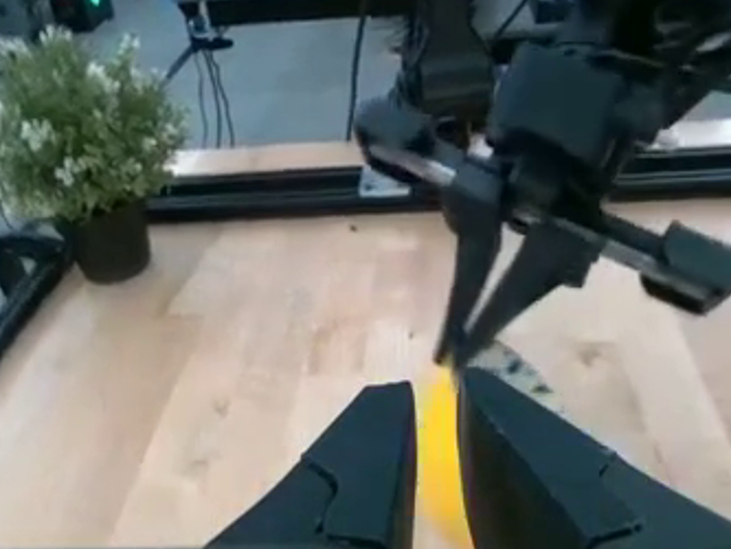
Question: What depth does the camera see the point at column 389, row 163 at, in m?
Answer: 0.344 m

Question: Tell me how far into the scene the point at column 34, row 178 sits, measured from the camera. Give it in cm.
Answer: 53.5 cm

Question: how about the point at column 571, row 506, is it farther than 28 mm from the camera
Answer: yes

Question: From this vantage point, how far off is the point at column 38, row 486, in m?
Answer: 0.463 m

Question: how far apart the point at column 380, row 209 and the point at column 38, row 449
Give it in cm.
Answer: 38.0 cm

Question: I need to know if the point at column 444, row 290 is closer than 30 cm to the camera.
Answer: no

